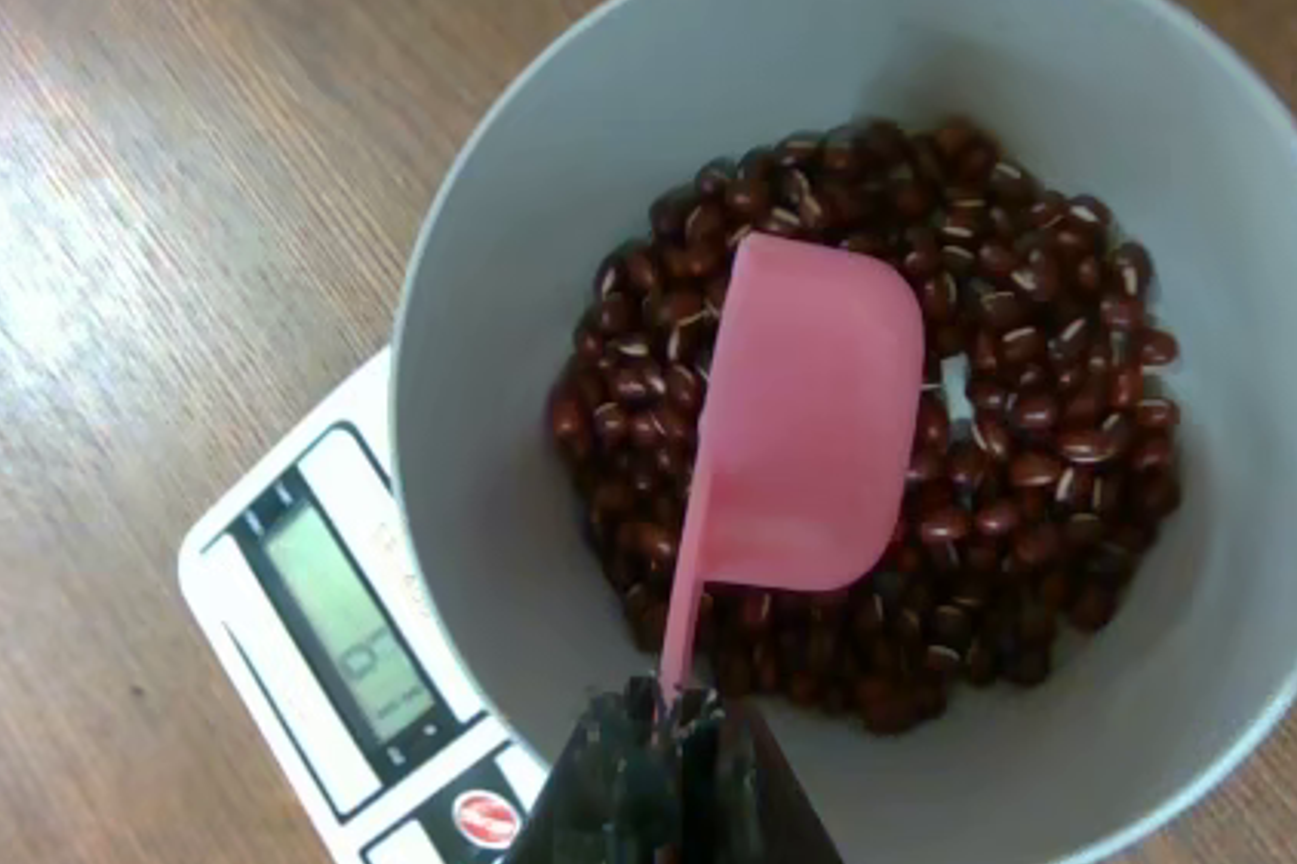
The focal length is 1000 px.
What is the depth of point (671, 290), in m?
0.16
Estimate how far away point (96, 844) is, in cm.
24.1
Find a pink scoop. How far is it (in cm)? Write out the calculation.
Location: (819, 342)
Edges: (696, 462), (899, 499)
Size in pixels = √((899 − 696)² + (499 − 462)²) = 206 px
Real size ≈ 2.4 cm
Distance from the camera = focal length × real size / size in pixels = 1000 × 2.4 / 206 = 11.7 cm
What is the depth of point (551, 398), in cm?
15.8
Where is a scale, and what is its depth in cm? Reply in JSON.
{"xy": [416, 782], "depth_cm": 20.3}
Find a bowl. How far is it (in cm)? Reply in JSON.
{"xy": [908, 19], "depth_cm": 13.8}
